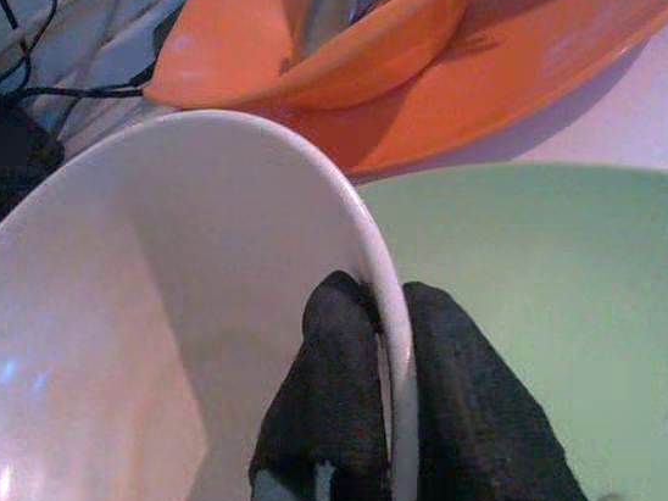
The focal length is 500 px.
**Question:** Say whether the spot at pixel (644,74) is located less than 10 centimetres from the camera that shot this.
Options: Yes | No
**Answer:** No

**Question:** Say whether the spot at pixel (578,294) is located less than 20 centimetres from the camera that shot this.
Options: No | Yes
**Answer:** Yes

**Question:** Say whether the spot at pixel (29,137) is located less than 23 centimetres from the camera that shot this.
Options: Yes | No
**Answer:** No

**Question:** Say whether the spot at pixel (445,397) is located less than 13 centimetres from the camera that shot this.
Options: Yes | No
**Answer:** Yes

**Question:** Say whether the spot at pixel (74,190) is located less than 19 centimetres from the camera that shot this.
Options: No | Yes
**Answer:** Yes

